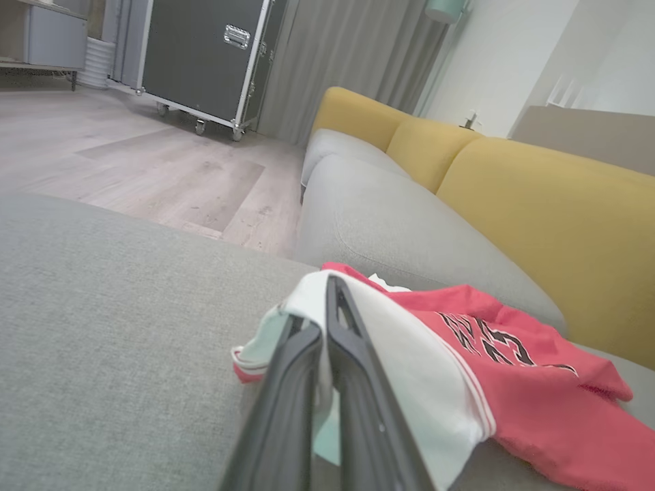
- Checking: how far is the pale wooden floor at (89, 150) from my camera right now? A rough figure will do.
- about 145 centimetres
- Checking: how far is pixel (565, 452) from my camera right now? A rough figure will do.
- about 23 centimetres
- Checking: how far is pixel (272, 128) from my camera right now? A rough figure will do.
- about 340 centimetres
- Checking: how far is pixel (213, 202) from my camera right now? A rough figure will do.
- about 143 centimetres
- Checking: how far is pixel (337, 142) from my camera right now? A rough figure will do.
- about 197 centimetres
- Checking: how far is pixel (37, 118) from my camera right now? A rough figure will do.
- about 157 centimetres
